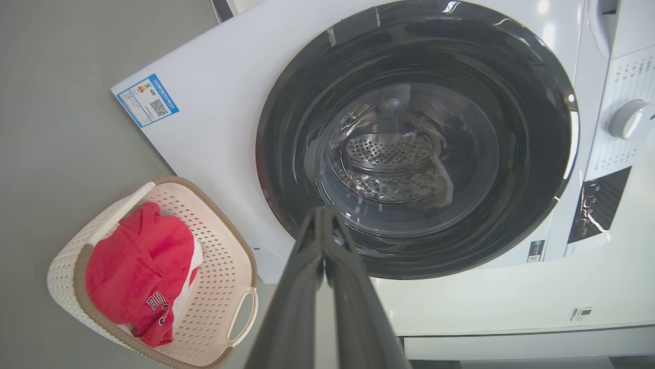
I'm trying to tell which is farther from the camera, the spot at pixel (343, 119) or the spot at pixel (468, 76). the spot at pixel (343, 119)
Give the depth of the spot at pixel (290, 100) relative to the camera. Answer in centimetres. 35.7 cm
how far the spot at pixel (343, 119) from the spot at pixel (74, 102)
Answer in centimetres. 43.4 cm
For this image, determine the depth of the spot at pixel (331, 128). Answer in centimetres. 40.6 cm
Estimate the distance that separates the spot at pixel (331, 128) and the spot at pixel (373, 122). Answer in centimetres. 7.0 cm
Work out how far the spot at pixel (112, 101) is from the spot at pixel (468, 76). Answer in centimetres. 58.1 cm
